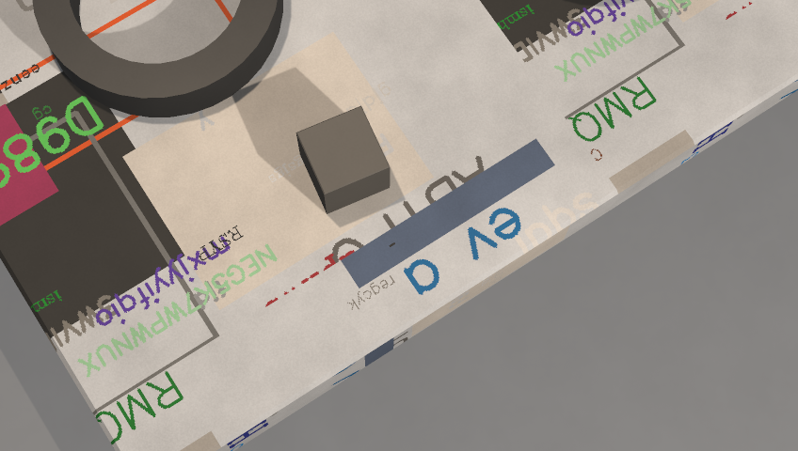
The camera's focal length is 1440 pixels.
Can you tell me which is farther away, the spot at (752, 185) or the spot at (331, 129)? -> The spot at (752, 185).
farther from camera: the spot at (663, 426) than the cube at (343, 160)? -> Yes.
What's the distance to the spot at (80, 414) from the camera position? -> 147.6 centimeters.
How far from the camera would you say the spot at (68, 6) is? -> 62.2 centimeters.
